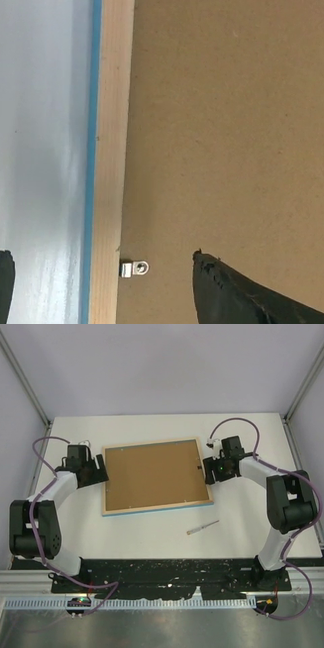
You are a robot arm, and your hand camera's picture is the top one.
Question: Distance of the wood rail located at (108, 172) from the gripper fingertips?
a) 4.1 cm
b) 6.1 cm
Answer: b)

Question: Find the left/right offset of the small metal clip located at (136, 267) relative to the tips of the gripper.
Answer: right by 1.8 cm

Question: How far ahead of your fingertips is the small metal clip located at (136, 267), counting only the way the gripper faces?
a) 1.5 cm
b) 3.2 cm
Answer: b)

